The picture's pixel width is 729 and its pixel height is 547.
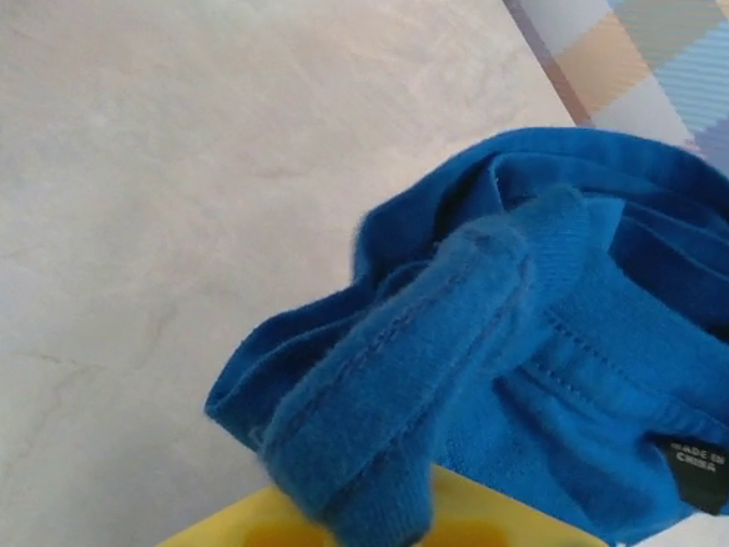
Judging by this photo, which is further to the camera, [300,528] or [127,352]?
[127,352]

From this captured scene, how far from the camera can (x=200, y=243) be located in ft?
1.189

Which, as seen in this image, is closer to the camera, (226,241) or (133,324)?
(133,324)

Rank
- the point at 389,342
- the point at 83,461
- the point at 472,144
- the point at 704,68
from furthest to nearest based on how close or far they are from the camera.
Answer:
the point at 704,68 → the point at 472,144 → the point at 83,461 → the point at 389,342

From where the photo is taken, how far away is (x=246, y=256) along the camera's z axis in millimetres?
375

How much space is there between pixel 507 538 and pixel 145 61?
403 mm

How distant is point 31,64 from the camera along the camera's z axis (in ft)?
1.142

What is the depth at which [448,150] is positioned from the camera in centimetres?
52.7

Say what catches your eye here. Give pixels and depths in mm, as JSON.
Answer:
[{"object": "blue hem", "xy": [394, 404], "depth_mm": 59}]

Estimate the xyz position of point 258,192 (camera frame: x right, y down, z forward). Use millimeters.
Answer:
(-73, -55, 399)

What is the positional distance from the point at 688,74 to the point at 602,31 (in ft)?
0.370

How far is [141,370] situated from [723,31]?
0.646 metres

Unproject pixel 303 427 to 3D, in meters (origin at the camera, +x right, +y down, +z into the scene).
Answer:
(-0.006, 0.015, 0.057)

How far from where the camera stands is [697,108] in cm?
63.5

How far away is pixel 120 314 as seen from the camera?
1.051 ft

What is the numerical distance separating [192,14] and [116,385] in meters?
0.280

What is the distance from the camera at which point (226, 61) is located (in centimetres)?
42.9

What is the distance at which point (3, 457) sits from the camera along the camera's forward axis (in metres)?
0.268
